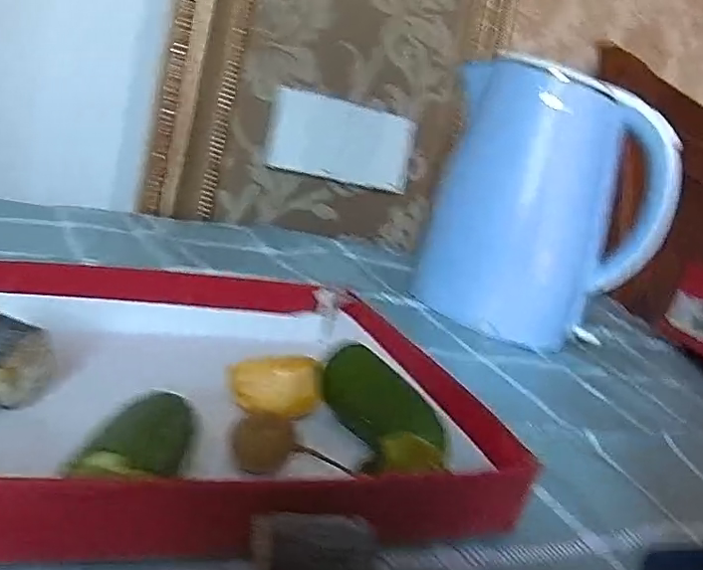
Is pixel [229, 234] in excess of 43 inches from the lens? Nope
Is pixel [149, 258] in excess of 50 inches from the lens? Nope
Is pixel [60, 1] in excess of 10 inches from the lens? Yep
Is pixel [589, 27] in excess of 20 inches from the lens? Yep
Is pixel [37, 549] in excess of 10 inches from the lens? Nope
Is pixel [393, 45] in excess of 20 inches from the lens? Yep
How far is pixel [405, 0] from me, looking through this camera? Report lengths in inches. 32.6 inches
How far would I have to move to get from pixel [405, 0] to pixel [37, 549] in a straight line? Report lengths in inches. 30.5 inches
